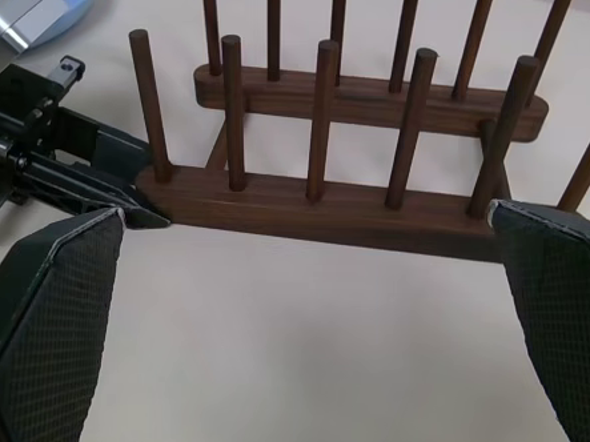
- 420mm: is the spot at (370, 406) farther than that from the camera?
= nope
- the spot at (573, 181) further than 140mm from cam
= yep
- Length of the straight line joining the spot at (370, 406) and the spot at (393, 312)? Give it in mm.
= 43
- Distance of the spot at (40, 312) from the lens? Give it in mm.
= 66
- I need the depth offset of the spot at (105, 25) relative to the spot at (393, 312), please. Give it in mm.
= 174
- Could you estimate how far the spot at (143, 213) is from the camera? Give it in mm.
= 249
